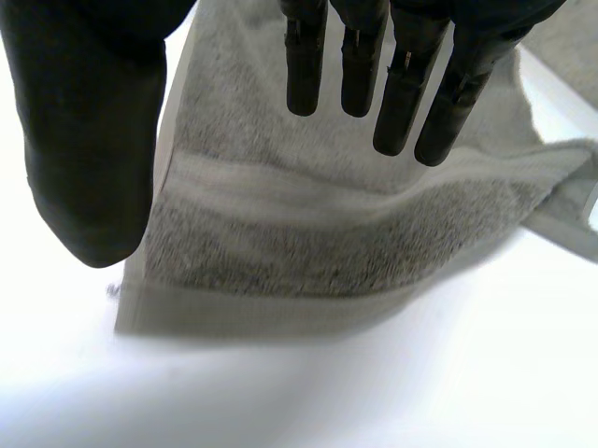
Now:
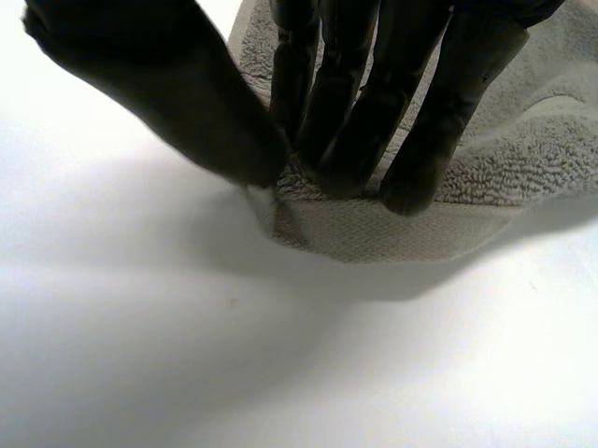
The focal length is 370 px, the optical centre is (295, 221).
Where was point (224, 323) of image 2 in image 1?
[165, 395]
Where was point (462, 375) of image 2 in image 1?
[371, 409]
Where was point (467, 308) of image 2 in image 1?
[378, 348]
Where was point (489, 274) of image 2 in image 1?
[399, 314]
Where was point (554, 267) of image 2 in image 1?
[458, 297]
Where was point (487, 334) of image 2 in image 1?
[395, 369]
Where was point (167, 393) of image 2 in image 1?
out of view
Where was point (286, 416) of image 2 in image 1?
out of view
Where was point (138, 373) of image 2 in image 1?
out of view
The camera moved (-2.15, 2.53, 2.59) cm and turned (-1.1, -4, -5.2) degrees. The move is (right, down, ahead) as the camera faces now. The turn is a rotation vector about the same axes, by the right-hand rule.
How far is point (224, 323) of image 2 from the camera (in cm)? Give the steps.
Same point in image 1: (165, 395)
Lens distortion: small
With the camera's turn undone = (165, 395) rotated by (1.1, 4, 5.2) degrees = (180, 372)
Shift in y = 372 - 323 = 49 px
Pixels from centre = 372 - 221 = 151 px
Depth = (focal length * move down - pixels from centre * move ahead) / shift = (370 * 2.53 - 151 * 2.59) / 49 = (936.1 - 391.09) / 49 = 545.01 / 49 = 11.1 cm
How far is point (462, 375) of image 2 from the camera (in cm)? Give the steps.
Same point in image 1: (371, 409)
Lens distortion: small
With the camera's turn undone = (371, 409) rotated by (1.1, 4, 5.2) degrees = (380, 410)
Shift in x = 380 - 462 = -82 px
Pixels from centre = 380 - 295 = 85 px
Depth = (focal length * move right - pixels from centre * move ahead) / shift = (370 * (-2.15) - 85 * 2.59) / (-82) = (-795.5 - 220.15) / (-82) = -1015.65 / (-82) = 12.4 cm
